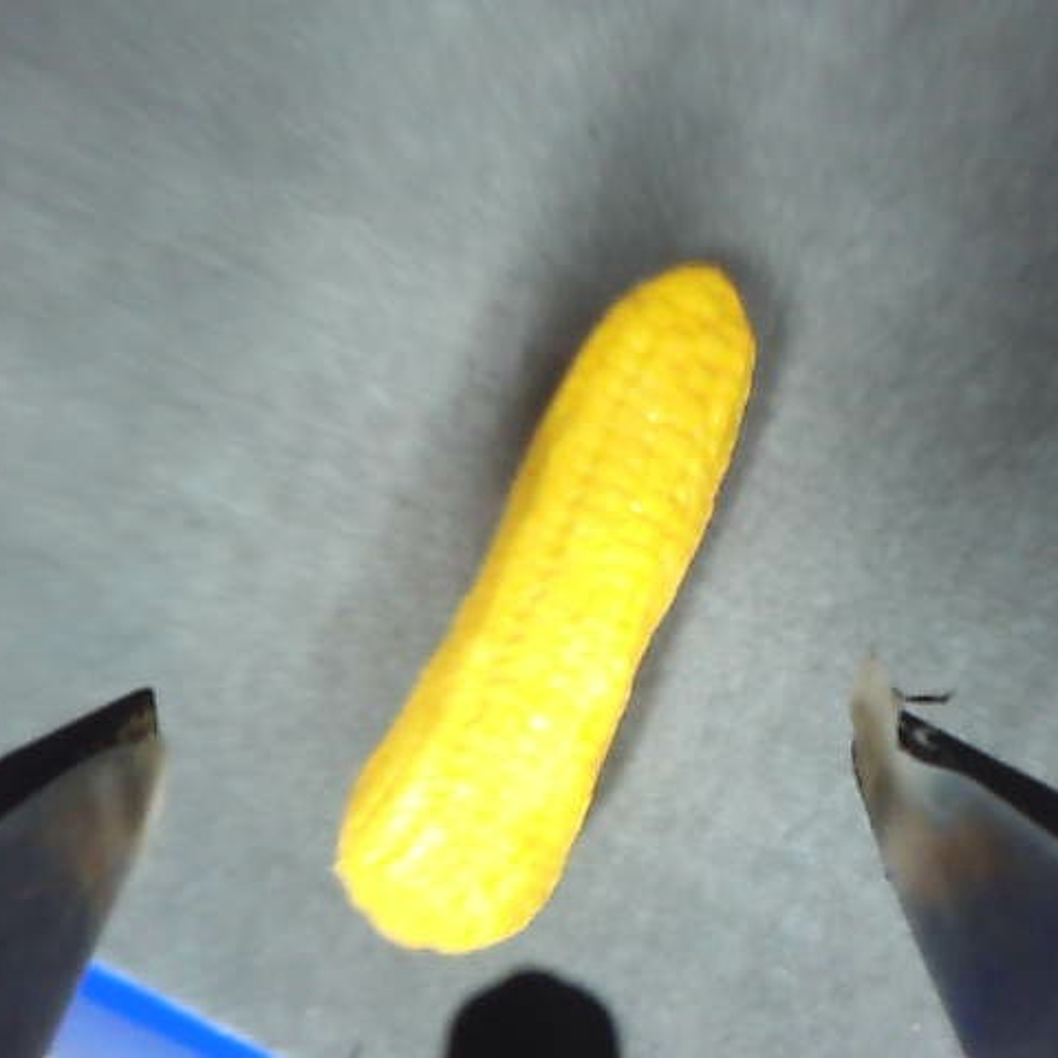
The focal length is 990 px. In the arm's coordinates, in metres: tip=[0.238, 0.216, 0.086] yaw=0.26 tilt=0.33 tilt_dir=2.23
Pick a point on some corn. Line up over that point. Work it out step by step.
Corn: pixel (556, 607)
Where the gripper would land: (540, 669)
Gap right in the picture ≈ 0.002 m
Gap up in the picture ≈ 0.010 m
Picture right, in the arm's axes = (cos(yaw), sin(yaw)) = (cos(0.26), sin(0.26)) = (0.966, 0.257)
Picture up, in the arm's axes = (-sin(yaw), cos(yaw)) = (-0.257, 0.966)
Move = gap right · picture right + gap up · picture up = 0.002 · (0.966, 0.257) + 0.010 · (-0.257, 0.966) = (-0.001, 0.010) m
Goal = tip + move = (0.238, 0.216) + (-0.001, 0.010) = (0.237, 0.226) m
Length of the move = √((-0.001)² + 0.010²) = 0.010 m
Lined up before the move (within 0.02 m)? 0.010 < 0.02, so yes
